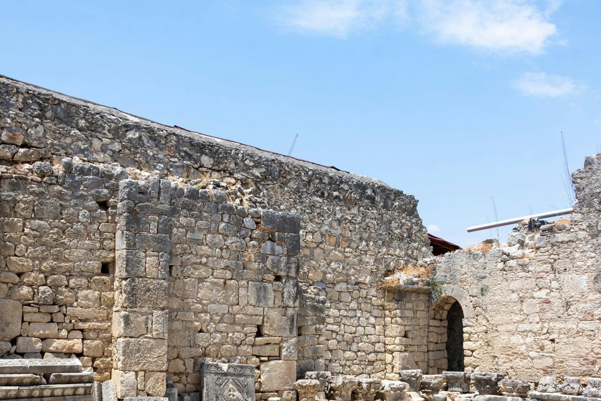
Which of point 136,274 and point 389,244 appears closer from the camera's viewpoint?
point 136,274

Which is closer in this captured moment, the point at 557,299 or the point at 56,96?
the point at 56,96

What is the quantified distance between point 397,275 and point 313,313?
2679 millimetres

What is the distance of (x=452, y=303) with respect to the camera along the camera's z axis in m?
16.4

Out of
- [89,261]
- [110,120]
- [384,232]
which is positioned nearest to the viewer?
[89,261]

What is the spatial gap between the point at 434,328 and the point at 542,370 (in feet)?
10.0

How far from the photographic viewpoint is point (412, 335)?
50.9 feet

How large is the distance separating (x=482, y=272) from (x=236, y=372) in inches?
260

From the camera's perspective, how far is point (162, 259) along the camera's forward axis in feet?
33.6

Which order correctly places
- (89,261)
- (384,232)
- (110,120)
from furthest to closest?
1. (384,232)
2. (110,120)
3. (89,261)

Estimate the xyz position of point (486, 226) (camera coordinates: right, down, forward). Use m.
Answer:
(5.23, 0.72, 19.58)

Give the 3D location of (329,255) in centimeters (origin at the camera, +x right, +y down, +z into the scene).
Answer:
(61, 116, 1456)

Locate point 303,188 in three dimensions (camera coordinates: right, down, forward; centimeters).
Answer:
(6, -24, 1451)

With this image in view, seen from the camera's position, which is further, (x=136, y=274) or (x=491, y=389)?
(x=491, y=389)

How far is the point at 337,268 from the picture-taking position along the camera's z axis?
48.1 feet

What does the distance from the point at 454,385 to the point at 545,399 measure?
253 cm

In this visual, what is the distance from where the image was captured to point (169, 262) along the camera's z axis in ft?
34.3

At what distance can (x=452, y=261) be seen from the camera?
15.7 m

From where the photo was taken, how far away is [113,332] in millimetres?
9871

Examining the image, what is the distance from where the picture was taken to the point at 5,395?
27.7 ft

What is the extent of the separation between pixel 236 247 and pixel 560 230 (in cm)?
652

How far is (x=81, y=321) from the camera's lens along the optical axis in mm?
9662

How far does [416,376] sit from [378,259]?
2715 millimetres
